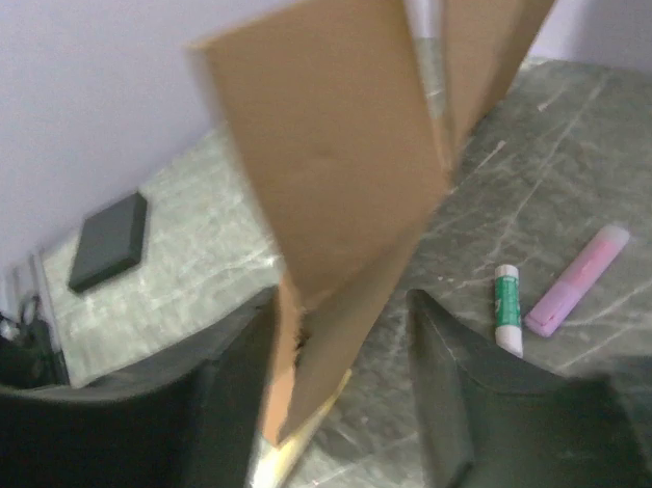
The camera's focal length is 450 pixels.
From the camera, point (108, 340) is more distant than point (237, 400) by 17.6 inches.
From the camera, point (68, 26) is more distant than point (507, 320) by 13.1 inches.
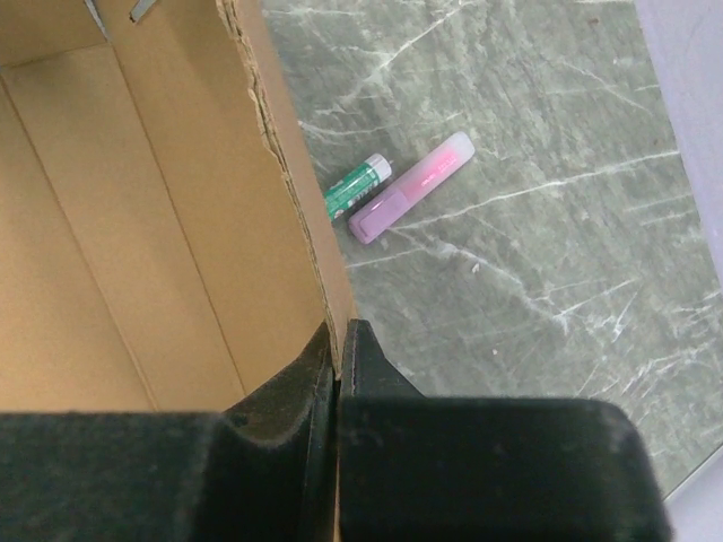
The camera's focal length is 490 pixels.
From the camera, point (618, 388) is more distant than point (158, 294) by 7.1 inches.
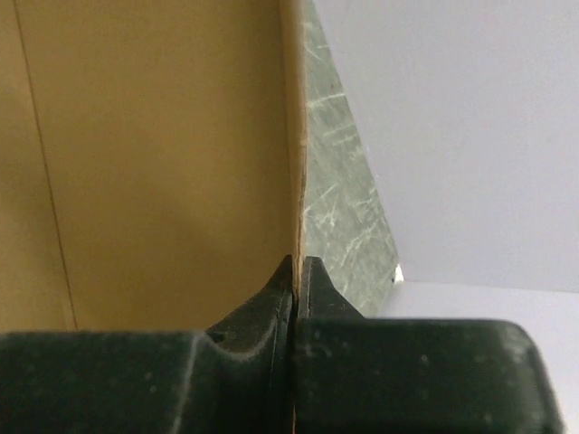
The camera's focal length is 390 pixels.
From the camera, point (38, 128) is more distant than point (232, 249) by 1.6 inches.
